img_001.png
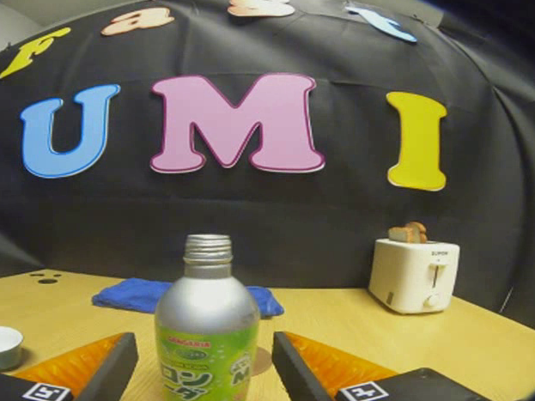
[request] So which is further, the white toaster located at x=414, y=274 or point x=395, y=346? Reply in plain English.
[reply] The white toaster located at x=414, y=274 is deeper.
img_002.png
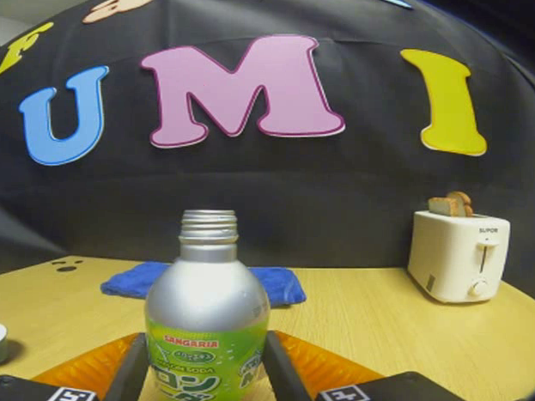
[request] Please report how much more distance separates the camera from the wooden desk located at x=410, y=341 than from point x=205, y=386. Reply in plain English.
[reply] 14.7 cm behind.
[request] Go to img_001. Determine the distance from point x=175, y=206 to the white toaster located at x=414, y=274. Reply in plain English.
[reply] Around 52.1 cm.
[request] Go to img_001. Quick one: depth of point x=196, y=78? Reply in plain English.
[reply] 59.2 cm or so.
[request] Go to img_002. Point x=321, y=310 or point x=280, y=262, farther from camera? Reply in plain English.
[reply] Point x=280, y=262, by depth.
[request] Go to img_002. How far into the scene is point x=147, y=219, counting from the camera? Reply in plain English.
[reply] Roughly 57.3 cm from the viewpoint.
